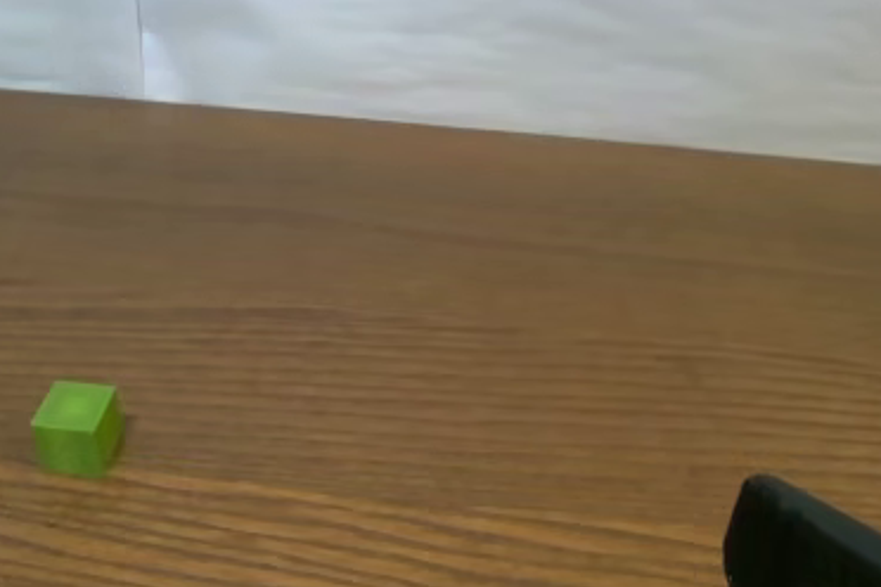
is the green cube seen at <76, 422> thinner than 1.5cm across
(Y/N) N
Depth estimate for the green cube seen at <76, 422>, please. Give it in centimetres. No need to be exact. I'd estimate 31cm.
